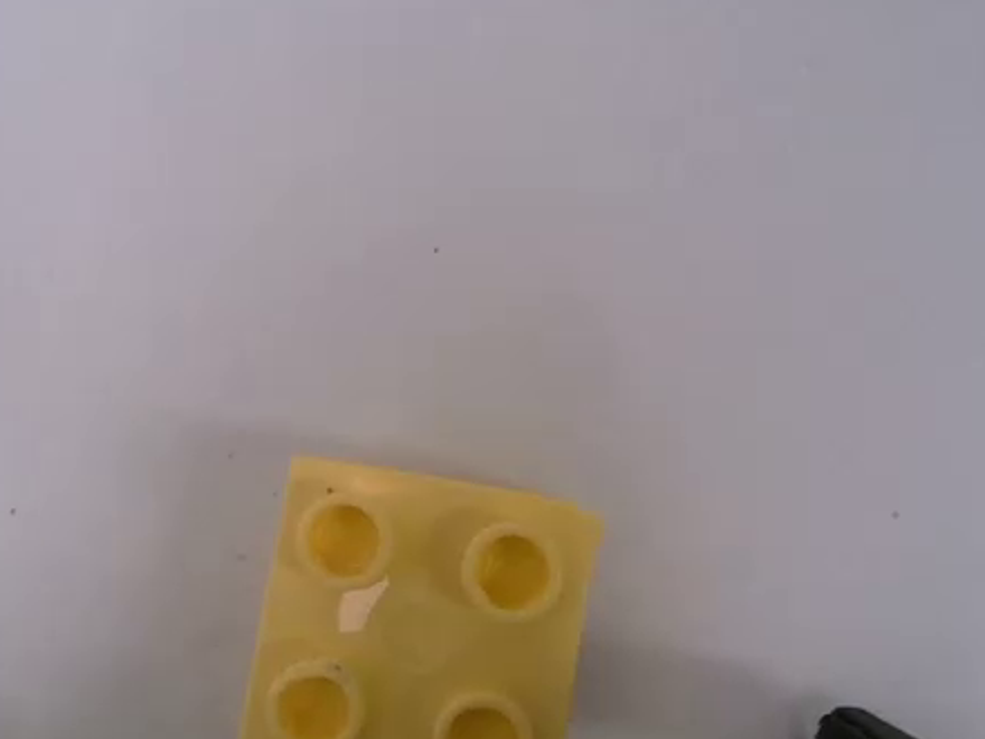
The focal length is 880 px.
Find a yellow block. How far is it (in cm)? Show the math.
Pixel: (424, 605)
Opposite edges: (254, 663), (568, 717)
Apparent size = sqrt((568 - 254)**2 + (717 - 663)**2) = 319 px
Actual size ~ 3.2 cm
Depth = focal length * actual size / apparent size = 880 * 3.2 / 319 = 8.8 cm
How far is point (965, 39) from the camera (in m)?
0.107
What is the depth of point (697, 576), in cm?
10.4
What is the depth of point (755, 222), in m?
0.107
